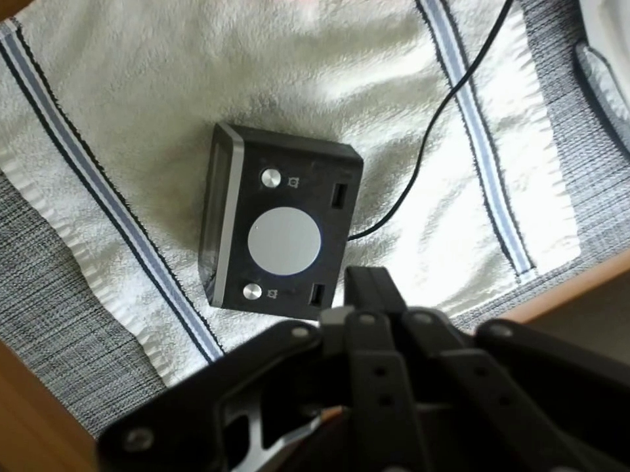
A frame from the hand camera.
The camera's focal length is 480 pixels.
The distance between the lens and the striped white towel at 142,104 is 28 centimetres.
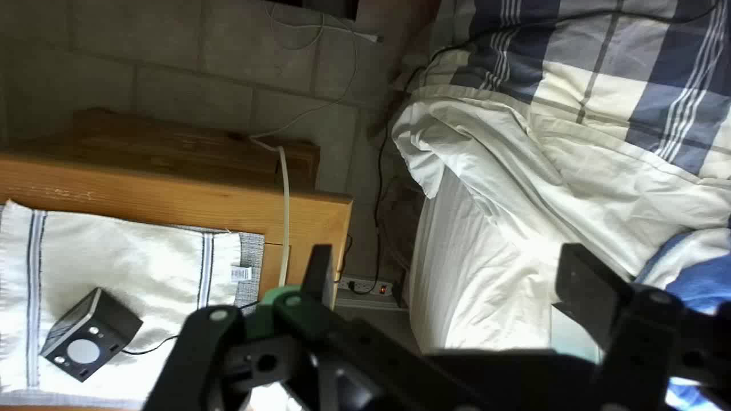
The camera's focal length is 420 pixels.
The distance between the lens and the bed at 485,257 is 78 centimetres.
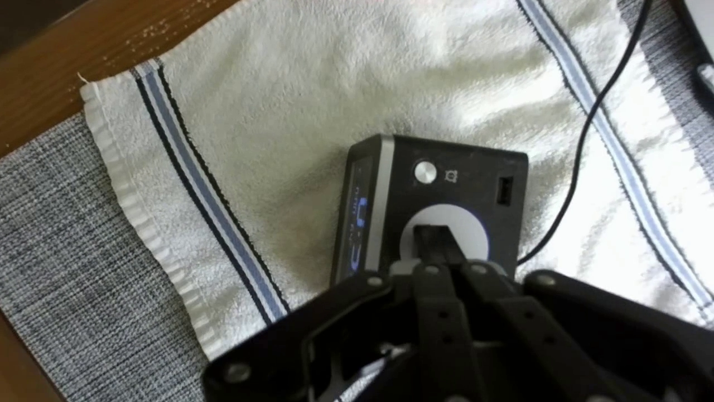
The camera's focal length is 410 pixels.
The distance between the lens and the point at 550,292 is 12 centimetres.
